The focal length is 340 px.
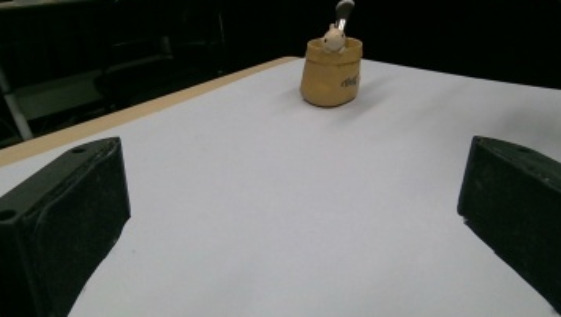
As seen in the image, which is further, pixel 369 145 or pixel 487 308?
pixel 369 145

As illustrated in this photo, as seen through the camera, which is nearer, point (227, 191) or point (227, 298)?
point (227, 298)

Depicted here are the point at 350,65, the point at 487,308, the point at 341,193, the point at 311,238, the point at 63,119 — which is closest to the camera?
the point at 487,308

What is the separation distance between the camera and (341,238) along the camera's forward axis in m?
0.261

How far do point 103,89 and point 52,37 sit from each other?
2.898 ft

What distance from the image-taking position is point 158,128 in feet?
1.418

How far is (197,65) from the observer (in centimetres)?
146.1

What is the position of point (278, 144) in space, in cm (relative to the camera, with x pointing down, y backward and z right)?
(-1.6, -38.8, -0.3)

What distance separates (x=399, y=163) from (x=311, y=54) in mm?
191

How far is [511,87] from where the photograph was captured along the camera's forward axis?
519 mm

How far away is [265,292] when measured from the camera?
0.222 m

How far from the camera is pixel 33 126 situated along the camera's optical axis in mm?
1615

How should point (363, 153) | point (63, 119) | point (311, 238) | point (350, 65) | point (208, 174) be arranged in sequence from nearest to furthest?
point (311, 238) → point (208, 174) → point (363, 153) → point (350, 65) → point (63, 119)

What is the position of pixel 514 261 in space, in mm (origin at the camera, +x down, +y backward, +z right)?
(22, -77, 51)

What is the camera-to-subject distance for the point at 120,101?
1.194 m

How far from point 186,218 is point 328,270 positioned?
0.123m

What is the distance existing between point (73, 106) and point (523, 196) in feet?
5.831

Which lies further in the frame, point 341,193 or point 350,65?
point 350,65

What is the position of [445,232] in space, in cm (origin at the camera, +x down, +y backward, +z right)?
(5.6, -26.4, 12.5)

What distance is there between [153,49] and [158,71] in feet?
1.929

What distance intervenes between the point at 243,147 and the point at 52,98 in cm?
146.7

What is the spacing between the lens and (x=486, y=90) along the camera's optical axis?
1.672 ft

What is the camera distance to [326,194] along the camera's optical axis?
307 mm
